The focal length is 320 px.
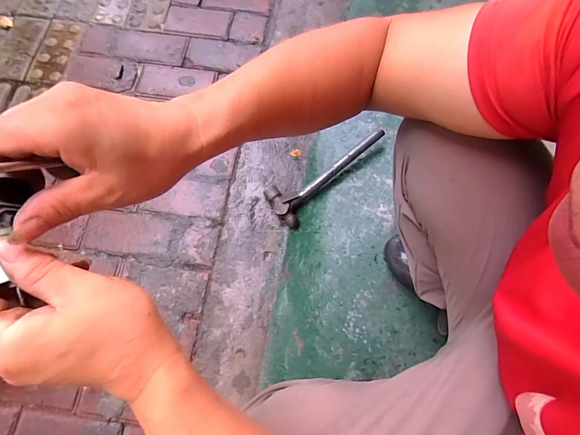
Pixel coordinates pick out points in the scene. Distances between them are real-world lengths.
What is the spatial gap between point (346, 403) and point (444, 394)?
10.1 centimetres

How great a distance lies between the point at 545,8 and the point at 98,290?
1.141 ft

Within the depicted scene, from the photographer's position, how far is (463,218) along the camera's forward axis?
1.110 feet

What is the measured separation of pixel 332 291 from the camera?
73.9 centimetres

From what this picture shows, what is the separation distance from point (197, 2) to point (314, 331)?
1.09 metres

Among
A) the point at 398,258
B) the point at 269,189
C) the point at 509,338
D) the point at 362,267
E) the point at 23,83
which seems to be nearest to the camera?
the point at 509,338

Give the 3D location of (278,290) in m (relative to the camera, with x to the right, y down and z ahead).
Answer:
(-0.027, 0.176, 0.783)

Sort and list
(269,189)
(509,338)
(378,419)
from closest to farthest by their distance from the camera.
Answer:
(509,338)
(378,419)
(269,189)

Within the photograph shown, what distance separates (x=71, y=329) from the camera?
180 millimetres

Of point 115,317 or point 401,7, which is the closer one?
point 115,317

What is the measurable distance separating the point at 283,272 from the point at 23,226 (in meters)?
0.64

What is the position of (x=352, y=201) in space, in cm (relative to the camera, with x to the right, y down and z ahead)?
(15.5, -3.9, 80.2)

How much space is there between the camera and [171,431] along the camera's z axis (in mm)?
198

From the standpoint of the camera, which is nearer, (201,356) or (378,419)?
(378,419)

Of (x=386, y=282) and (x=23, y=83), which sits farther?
(x=23, y=83)

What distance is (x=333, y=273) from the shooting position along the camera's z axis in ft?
2.47

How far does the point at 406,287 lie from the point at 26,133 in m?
0.69

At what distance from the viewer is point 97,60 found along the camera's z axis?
99.0cm

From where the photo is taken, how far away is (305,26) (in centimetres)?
109.4

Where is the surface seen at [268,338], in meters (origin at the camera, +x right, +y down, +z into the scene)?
(-0.050, 0.282, 0.754)

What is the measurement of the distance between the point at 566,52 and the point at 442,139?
0.12 metres

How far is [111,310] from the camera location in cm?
19.2

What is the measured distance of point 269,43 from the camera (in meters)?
1.05
